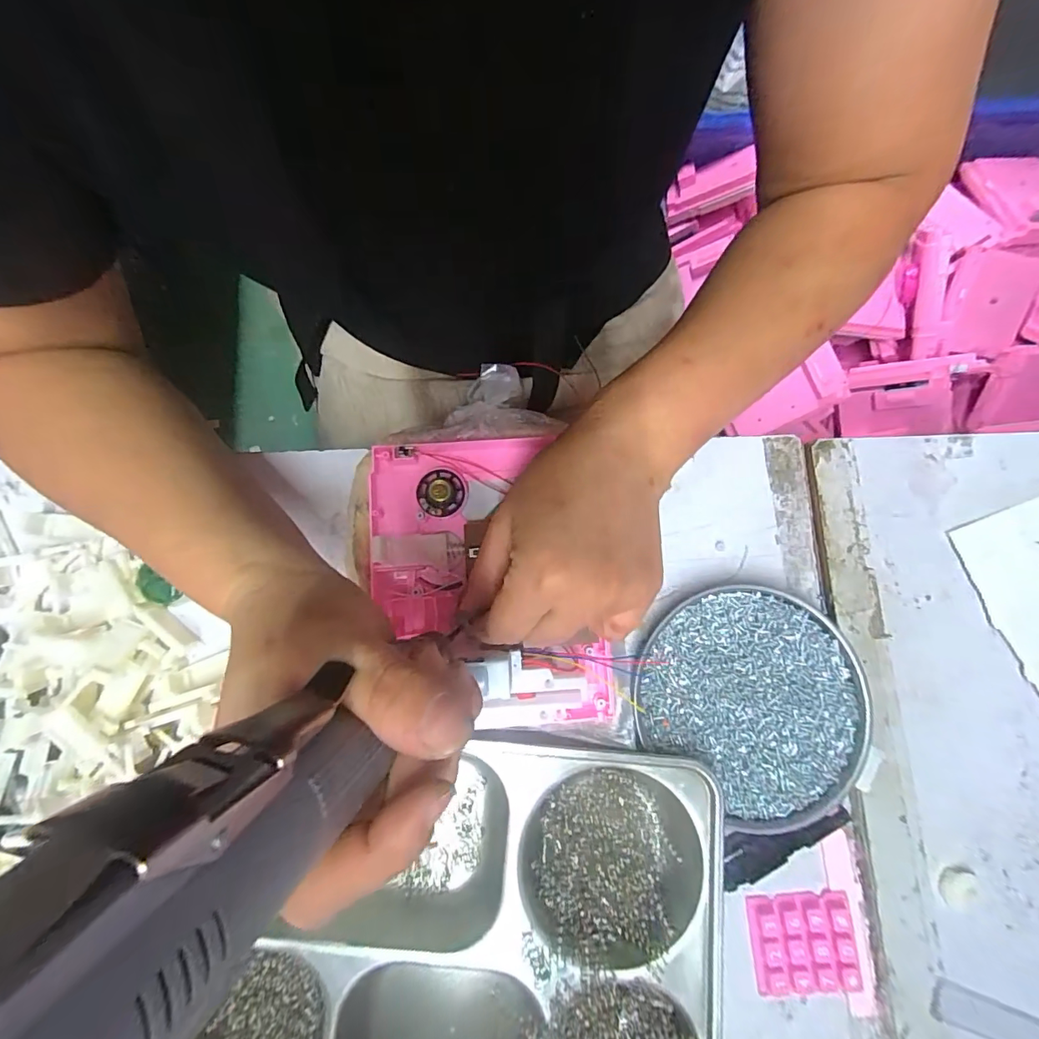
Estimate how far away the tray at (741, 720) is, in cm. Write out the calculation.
Edge pixels: (751, 585), (751, 834)
Actual size ≈ 15.1 cm
Size in the image = 834 - 585 = 249 px
Focal length ≈ 480 px
Distance from the camera = focal length × actual size / size in the image = 480 × 15.1 / 249 = 29.1 cm
